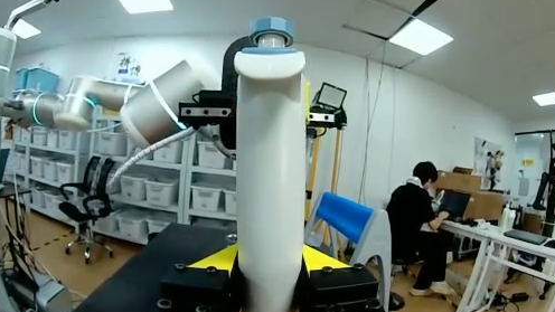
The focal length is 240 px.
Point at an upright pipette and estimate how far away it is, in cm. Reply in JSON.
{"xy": [269, 189], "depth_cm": 7.2}
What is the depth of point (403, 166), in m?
2.902
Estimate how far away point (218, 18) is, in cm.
229.9
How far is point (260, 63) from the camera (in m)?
0.066
